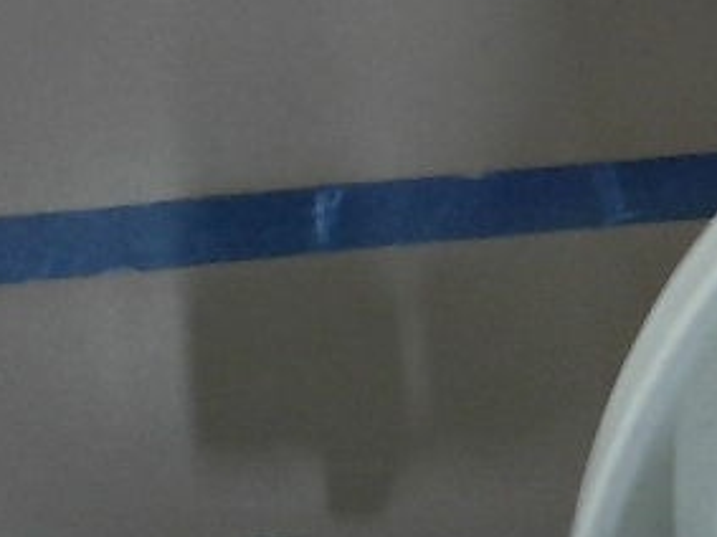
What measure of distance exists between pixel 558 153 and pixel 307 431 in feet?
0.186

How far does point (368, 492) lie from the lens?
0.184 m

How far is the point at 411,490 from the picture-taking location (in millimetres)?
183

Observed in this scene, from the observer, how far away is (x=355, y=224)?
0.175 metres

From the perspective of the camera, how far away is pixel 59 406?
18.3 centimetres

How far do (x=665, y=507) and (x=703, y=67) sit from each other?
63mm

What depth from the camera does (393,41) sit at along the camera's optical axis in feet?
0.553

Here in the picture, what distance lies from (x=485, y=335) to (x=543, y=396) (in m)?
0.013

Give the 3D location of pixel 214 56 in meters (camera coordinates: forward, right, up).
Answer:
(0.170, -0.021, 0.031)

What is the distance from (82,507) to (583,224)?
8.7cm

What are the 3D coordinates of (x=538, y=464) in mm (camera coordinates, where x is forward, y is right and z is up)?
(181, 28, -30)

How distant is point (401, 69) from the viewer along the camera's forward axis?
0.556ft

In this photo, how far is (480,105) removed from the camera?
0.170 metres

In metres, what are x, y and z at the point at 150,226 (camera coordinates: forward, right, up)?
(0.176, -0.030, 0.006)

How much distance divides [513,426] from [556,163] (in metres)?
0.041

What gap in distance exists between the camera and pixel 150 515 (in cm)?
18.6

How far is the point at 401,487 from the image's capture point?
18.3cm
